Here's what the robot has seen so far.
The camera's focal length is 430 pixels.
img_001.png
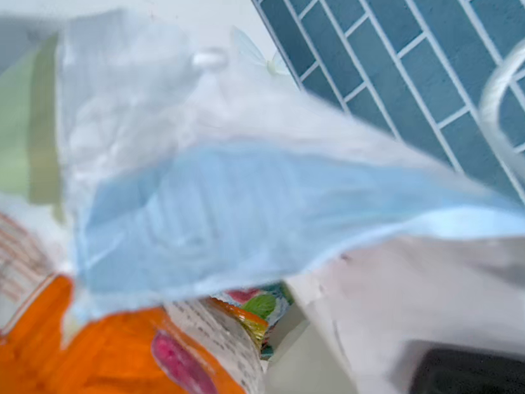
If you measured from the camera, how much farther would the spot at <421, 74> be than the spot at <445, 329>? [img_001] 42.9 cm, approximately.
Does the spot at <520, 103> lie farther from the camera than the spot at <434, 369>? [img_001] Yes.
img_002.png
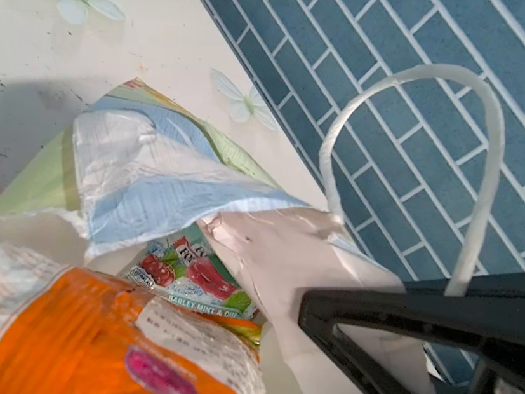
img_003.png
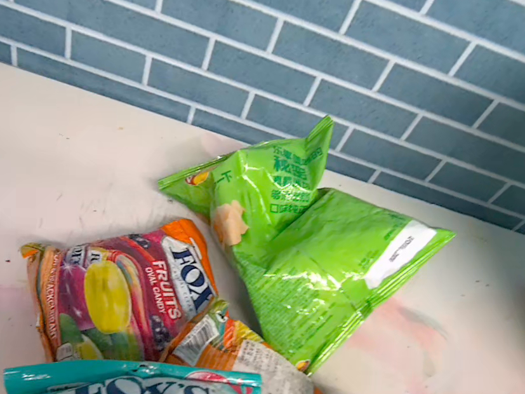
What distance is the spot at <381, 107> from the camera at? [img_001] 57.2 cm or so.
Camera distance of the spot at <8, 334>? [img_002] I'd say 7.4 cm.
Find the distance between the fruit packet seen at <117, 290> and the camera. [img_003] That's 27.4 cm.
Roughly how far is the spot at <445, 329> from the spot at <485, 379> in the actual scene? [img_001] Around 1.2 cm.
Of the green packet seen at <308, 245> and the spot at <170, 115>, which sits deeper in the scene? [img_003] The spot at <170, 115> is further away.
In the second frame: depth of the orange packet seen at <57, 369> The camera is 7.2 cm from the orange packet seen at <57, 369>.
